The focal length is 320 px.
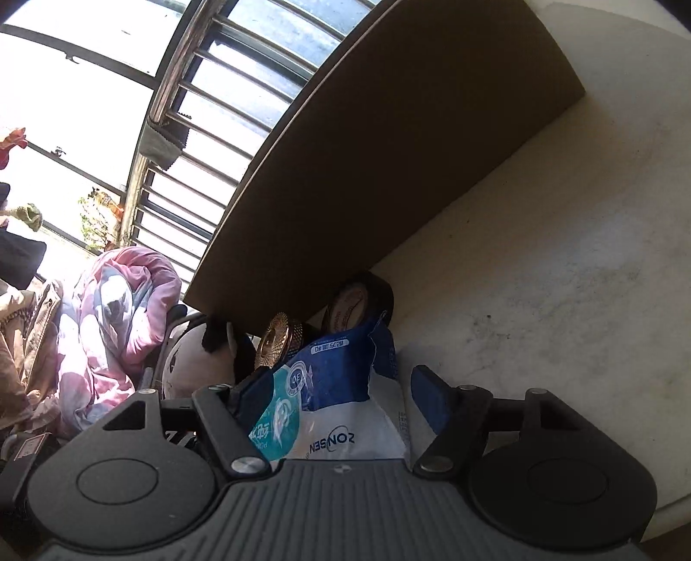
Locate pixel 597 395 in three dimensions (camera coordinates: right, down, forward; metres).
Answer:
(0.089, 0.036, 0.083)

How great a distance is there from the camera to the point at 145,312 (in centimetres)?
56.0

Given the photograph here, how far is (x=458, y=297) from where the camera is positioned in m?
0.161

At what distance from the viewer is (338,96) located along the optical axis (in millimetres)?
137

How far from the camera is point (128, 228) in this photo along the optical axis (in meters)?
1.151

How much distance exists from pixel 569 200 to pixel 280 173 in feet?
0.503

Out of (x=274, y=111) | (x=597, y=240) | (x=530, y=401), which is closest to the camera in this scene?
(x=530, y=401)

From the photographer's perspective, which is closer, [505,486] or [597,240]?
[505,486]

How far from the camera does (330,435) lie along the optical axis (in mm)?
115

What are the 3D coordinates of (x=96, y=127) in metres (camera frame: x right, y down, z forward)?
(-0.979, -0.658, 0.861)

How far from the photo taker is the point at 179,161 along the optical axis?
0.937 meters

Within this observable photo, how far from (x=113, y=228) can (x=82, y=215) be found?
0.219 meters

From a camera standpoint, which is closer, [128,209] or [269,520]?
[269,520]

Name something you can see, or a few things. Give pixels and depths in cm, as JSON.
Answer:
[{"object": "wipes pack", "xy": [328, 389], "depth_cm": 12.5}]

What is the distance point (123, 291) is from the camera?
51.1 centimetres

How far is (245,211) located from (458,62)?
0.499 ft

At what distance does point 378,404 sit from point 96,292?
0.681 metres

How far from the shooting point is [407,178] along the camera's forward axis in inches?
6.93
